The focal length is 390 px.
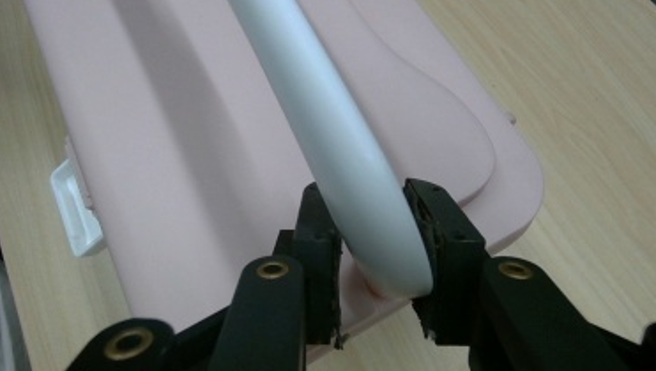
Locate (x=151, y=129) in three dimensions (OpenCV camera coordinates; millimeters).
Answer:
(-63, -20, 138)

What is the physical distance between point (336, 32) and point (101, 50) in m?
0.097

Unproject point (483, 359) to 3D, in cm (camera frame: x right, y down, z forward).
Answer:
(2.9, 3.3, 7.1)

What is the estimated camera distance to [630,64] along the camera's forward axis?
34.0 cm

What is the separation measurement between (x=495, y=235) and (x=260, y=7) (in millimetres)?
115

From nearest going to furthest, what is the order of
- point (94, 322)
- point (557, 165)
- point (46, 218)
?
point (94, 322), point (46, 218), point (557, 165)

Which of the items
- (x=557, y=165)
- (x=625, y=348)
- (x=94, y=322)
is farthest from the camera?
(x=557, y=165)

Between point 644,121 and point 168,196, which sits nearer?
point 168,196

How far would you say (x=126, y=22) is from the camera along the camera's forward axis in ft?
0.541

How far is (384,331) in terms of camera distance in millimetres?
259

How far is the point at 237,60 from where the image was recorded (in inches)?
6.25

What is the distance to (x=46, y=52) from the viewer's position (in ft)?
0.526

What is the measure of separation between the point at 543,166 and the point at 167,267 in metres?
0.291

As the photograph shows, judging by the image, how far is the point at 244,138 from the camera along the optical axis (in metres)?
0.140

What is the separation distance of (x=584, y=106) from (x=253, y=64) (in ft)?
0.988

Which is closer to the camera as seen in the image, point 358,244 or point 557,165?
point 358,244

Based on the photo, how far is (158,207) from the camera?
138 mm

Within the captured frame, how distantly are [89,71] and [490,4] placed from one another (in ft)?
1.149

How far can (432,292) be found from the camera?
8.0 centimetres

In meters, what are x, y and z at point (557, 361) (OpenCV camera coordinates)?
(0.030, 0.023, 0.049)

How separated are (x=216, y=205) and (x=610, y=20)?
0.419 m

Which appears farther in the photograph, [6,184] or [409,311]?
[6,184]

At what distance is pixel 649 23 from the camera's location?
0.358 m
